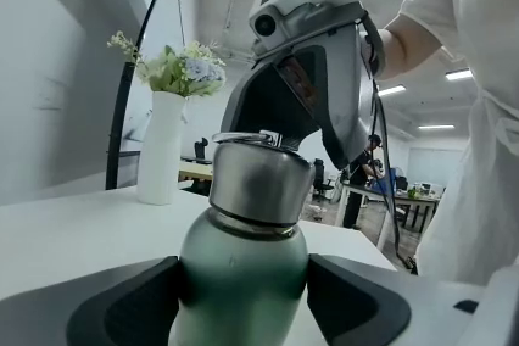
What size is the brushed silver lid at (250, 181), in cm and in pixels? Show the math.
Real size ~ 5.2 cm
Opposite edges: (214, 175), (309, 191)
Size in the image = sqrt((309 - 214)**2 + (191 - 175)**2) = 96 px
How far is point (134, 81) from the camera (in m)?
0.558
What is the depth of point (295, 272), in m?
0.089
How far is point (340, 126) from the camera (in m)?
0.077
